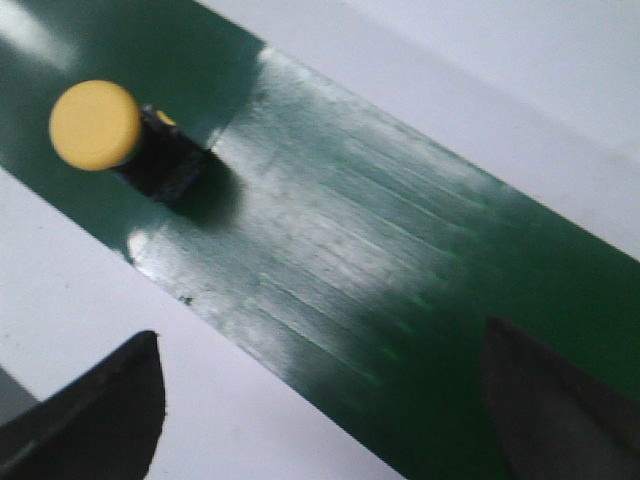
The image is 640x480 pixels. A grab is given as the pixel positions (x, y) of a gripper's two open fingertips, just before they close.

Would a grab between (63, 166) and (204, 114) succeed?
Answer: Yes

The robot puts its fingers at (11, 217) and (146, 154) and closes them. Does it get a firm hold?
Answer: No

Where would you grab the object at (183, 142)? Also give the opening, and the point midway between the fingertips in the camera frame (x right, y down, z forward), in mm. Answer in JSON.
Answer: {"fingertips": [[97, 204], [168, 89]], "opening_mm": 55, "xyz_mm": [-75, -34, 203]}

